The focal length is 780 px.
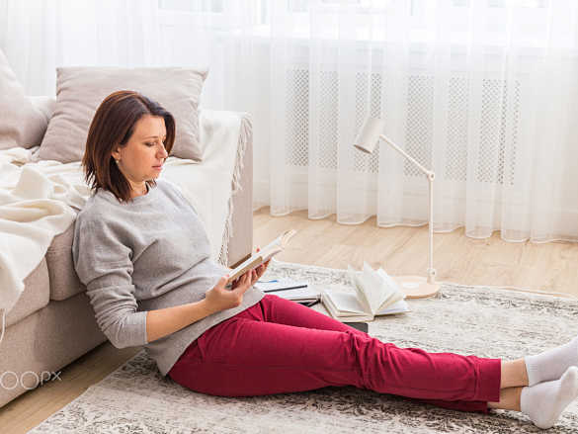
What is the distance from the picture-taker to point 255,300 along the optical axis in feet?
6.61

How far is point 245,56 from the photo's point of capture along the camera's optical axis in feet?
12.0

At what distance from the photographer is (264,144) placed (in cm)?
378

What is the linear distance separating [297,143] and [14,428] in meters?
2.18

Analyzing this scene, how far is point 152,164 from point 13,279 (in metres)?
0.43

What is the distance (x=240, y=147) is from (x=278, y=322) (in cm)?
97

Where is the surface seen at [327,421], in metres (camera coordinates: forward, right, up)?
(1.84, 0.09, -0.48)

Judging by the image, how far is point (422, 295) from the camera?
266 centimetres

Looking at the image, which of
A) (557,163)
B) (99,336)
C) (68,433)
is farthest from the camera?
(557,163)

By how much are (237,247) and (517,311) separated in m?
1.03

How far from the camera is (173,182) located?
248cm

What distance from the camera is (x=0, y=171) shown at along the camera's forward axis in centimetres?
249

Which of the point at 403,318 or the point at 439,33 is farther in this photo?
the point at 439,33

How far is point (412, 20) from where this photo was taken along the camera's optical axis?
3.38 m

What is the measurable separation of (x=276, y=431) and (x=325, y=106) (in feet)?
6.80

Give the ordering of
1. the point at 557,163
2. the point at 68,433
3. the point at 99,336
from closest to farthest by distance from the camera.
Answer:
1. the point at 68,433
2. the point at 99,336
3. the point at 557,163

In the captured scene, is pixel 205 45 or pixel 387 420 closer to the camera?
pixel 387 420

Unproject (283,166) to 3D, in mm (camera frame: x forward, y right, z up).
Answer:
(3695, -28, 239)

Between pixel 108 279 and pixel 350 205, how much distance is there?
6.21 ft

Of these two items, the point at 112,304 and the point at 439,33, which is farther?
the point at 439,33

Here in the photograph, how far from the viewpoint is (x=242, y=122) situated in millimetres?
2880

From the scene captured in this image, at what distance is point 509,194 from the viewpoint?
3373 mm

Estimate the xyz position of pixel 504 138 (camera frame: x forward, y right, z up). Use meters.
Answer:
(3.36, 0.93, 0.34)
